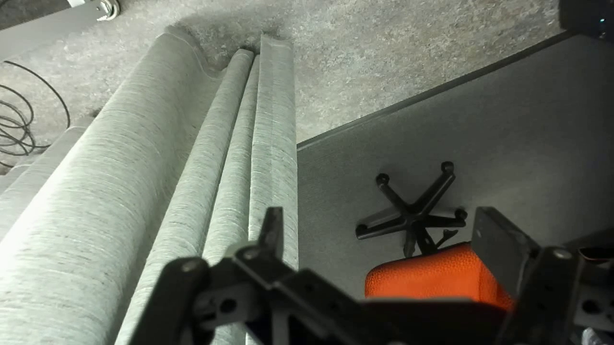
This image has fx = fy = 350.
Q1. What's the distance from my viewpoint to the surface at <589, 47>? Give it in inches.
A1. 56.6 inches

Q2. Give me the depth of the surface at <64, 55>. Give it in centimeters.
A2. 135.6 centimeters

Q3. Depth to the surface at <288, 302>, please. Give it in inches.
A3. 3.5 inches

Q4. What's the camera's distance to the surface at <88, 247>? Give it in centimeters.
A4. 40.1 centimeters

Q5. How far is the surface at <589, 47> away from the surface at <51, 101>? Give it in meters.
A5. 2.228 meters

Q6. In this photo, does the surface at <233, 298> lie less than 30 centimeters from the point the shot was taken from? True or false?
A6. True

